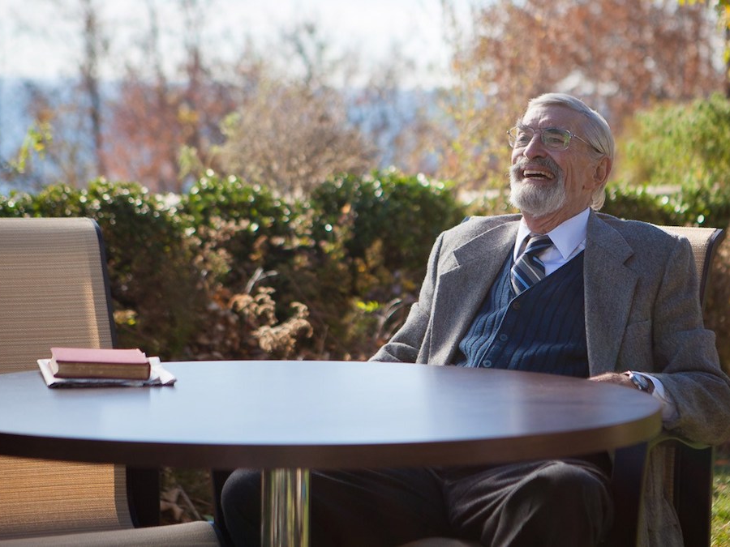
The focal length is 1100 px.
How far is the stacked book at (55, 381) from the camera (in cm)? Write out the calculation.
Opposite edges: (40, 374), (173, 375)
Physical size ≈ 25.3 cm
Apparent size = √((173 − 40)² + (375 − 374)²) = 133 px
Depth = focal length × physical size / apparent size = 1100 × 25.3 / 133 = 209.2 cm
